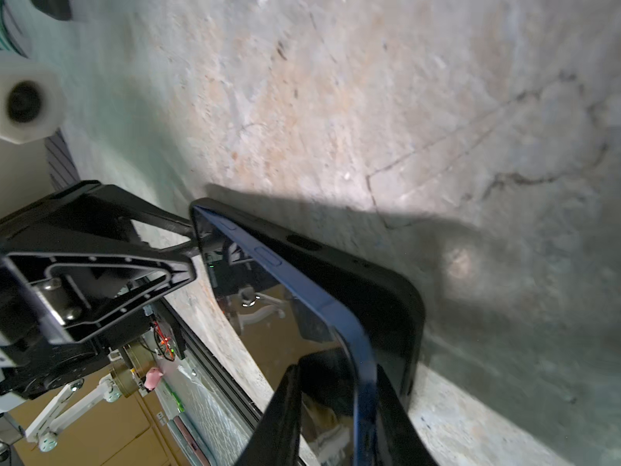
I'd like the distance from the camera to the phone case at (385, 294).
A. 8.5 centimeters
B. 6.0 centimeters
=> A.
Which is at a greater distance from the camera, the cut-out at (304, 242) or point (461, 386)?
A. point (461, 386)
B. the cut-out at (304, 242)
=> B.
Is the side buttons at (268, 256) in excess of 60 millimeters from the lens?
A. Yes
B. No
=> A.
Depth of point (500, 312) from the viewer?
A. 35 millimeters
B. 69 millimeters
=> B.
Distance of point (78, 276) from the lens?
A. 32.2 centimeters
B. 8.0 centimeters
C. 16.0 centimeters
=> C.
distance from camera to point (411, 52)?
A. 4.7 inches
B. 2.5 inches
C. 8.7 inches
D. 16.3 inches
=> B.
